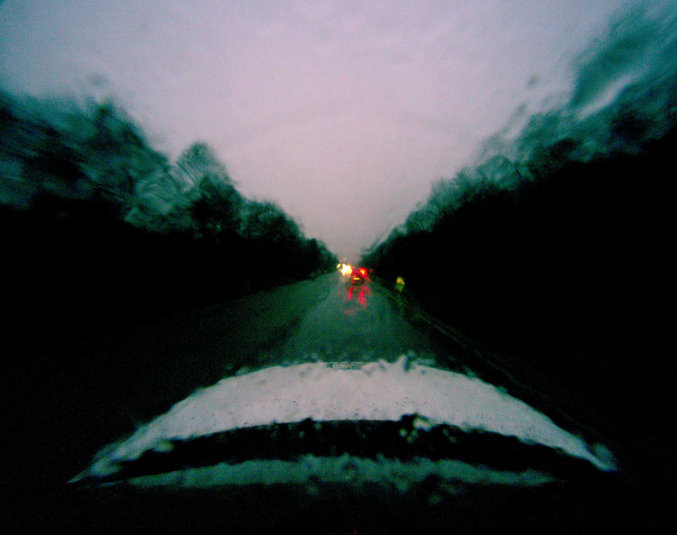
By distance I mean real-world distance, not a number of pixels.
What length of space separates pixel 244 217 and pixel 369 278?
565 inches

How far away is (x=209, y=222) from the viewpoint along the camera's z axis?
70.5 ft

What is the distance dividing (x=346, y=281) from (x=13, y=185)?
18789 mm

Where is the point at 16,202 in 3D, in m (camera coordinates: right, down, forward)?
(-10.12, -1.94, 7.84)

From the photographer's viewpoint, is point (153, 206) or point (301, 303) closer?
point (301, 303)

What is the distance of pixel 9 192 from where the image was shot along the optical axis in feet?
23.5

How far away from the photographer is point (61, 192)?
9.00 meters

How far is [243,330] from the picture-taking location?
6.26m

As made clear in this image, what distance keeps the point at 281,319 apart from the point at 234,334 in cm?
166

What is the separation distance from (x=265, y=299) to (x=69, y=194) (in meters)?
8.02

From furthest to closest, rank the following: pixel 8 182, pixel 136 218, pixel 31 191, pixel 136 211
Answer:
pixel 136 211
pixel 136 218
pixel 31 191
pixel 8 182

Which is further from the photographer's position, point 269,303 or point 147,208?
point 147,208

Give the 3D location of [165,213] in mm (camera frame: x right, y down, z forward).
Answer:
(-10776, -3142, 15359)

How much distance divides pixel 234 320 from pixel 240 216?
2134 centimetres

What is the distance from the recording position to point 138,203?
13.3m

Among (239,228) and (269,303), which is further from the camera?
(239,228)

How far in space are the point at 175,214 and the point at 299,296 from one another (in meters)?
9.70

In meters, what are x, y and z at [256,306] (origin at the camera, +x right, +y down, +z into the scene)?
(-3.41, 1.56, 9.90)

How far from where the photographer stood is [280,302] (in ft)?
36.3

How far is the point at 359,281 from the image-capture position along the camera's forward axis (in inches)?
904

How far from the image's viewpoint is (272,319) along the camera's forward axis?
24.7ft

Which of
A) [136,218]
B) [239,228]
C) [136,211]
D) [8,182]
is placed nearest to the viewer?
[8,182]

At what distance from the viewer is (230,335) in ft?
19.4
